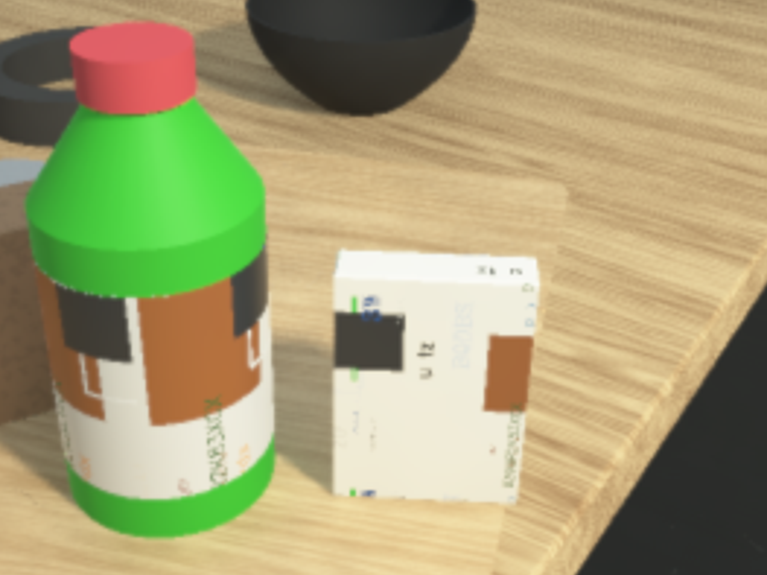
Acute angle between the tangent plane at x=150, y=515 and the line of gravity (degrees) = 0
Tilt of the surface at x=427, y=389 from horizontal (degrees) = 90
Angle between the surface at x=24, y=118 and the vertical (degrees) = 0
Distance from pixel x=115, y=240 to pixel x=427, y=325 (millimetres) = 86
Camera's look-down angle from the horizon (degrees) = 32
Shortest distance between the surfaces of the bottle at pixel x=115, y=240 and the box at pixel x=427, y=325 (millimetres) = 19
